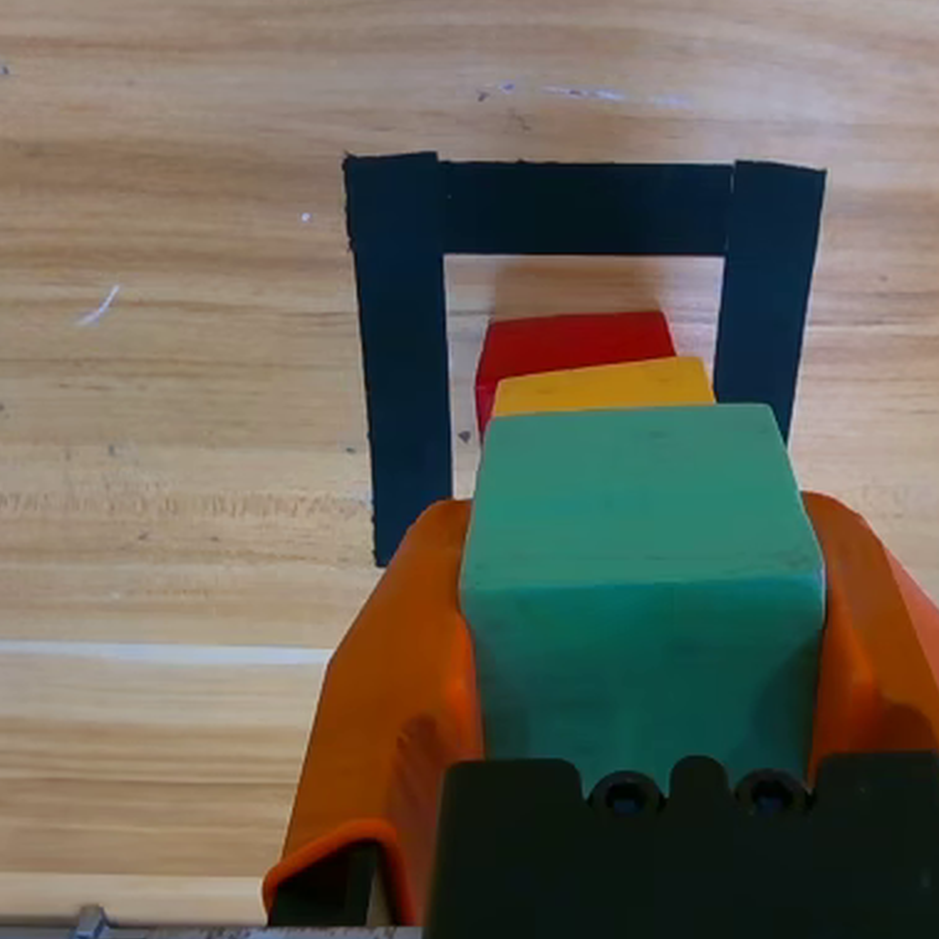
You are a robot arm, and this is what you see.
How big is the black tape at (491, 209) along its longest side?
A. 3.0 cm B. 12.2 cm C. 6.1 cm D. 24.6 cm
C
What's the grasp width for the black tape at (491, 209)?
1.9 cm
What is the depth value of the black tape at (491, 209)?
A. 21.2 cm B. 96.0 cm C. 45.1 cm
A
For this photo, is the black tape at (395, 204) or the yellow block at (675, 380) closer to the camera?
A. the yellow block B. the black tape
A
